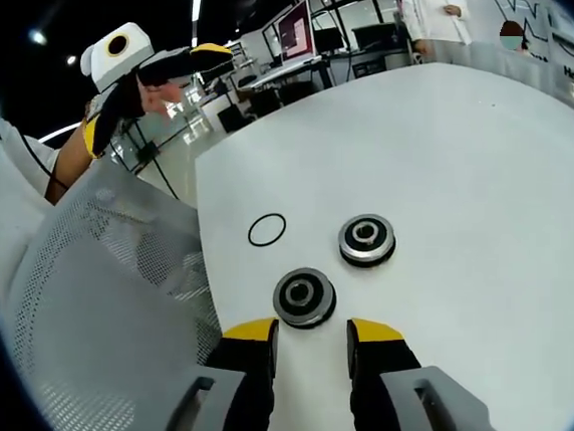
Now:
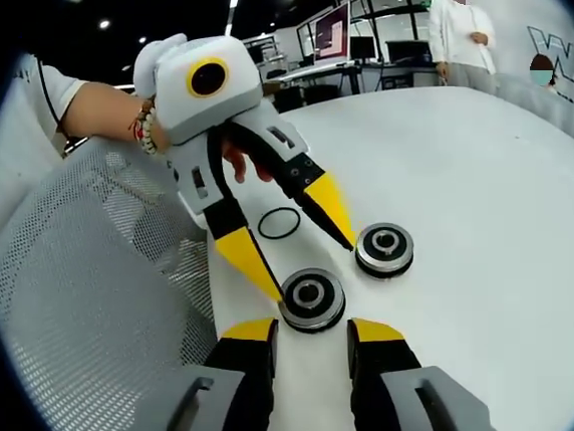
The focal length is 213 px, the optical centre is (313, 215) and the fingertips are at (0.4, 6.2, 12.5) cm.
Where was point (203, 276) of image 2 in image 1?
[206, 290]
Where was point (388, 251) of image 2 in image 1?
[370, 241]
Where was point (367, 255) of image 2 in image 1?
[350, 248]
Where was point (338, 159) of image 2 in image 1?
[315, 156]
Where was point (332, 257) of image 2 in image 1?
[318, 255]
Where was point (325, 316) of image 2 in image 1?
[317, 311]
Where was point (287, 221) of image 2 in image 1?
[274, 227]
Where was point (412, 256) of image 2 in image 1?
[395, 242]
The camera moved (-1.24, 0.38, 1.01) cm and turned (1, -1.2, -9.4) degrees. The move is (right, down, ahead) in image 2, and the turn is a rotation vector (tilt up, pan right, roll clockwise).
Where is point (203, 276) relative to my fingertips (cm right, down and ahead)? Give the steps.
In image 1: (206, 290)
Lens distortion: too large to triangulate
Depth by eye: about 18.7 cm
Right of the camera: about -11.0 cm
Down from the camera: about 6.1 cm
From the fingertips = (right, down, depth) - fingertips = (-11.0, 6.1, 18.7) - (0.4, 6.2, 12.5) = (-11.4, -0.1, 6.2) cm
Between the fingers? no
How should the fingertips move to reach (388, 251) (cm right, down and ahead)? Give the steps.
In image 1: (370, 241)
Lens distortion: too large to triangulate
Depth by eye: about 13.6 cm
Right of the camera: about 5.1 cm
Down from the camera: about 2.4 cm
From the fingertips = (right, down, depth) - fingertips = (5.1, 2.4, 13.6) - (0.4, 6.2, 12.5) = (4.7, -3.8, 1.1) cm
Between the fingers? no
